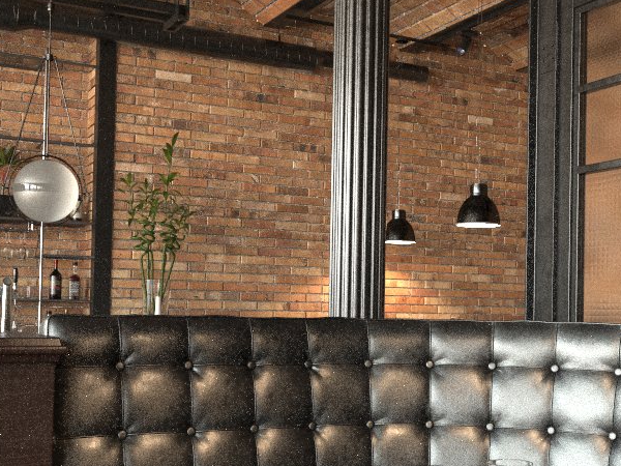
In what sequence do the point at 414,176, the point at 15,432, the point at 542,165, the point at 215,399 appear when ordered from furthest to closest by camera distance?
1. the point at 414,176
2. the point at 542,165
3. the point at 215,399
4. the point at 15,432

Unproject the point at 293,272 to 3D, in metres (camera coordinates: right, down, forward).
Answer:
(-0.14, 0.33, 7.47)

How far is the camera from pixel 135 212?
669 cm

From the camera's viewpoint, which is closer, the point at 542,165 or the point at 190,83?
the point at 542,165

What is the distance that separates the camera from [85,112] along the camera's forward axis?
286 inches

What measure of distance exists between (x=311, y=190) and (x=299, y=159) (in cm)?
26

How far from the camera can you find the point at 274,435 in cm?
248

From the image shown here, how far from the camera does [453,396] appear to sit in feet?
8.51

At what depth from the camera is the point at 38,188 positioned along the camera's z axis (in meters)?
4.96

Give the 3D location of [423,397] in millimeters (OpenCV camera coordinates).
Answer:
(326, 472, 2606)

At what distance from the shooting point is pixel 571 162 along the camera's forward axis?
340 cm

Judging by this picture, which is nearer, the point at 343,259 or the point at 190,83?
the point at 343,259

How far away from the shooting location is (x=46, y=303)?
23.1ft

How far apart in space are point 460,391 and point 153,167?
4.82m

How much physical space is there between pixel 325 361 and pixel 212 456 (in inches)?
16.8

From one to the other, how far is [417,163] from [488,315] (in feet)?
5.05

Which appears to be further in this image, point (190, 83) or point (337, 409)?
point (190, 83)

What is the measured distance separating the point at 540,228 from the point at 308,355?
1374 millimetres

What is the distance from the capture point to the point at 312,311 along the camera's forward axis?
753 cm

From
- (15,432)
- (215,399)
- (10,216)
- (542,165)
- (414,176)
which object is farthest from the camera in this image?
(414,176)

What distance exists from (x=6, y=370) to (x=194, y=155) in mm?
5131

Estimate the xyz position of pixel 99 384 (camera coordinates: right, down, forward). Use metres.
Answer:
(-0.53, 0.38, 2.32)

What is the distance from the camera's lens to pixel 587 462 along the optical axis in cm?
240
